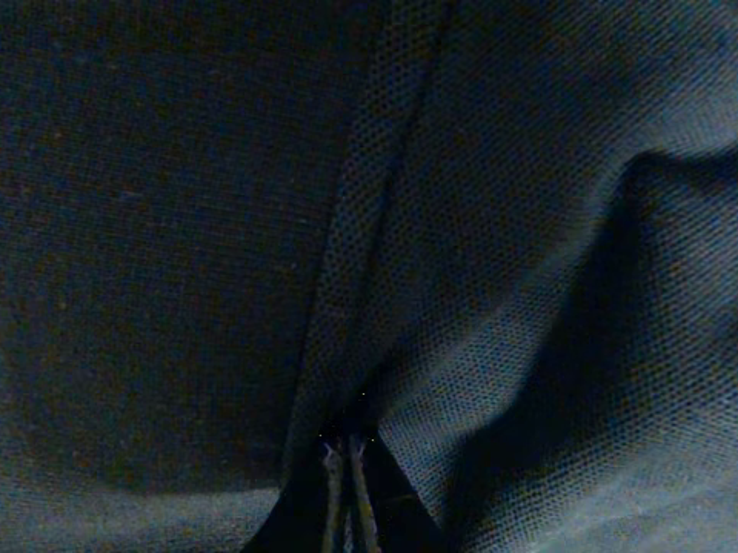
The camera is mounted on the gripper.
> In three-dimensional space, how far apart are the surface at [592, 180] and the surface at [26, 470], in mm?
around 117mm
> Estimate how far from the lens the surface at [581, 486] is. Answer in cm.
around 9.7cm
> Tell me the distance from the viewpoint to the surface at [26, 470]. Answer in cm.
around 9.1cm
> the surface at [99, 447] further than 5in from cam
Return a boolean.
false
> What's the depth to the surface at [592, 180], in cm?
around 8.8cm
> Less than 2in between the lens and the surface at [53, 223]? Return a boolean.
false
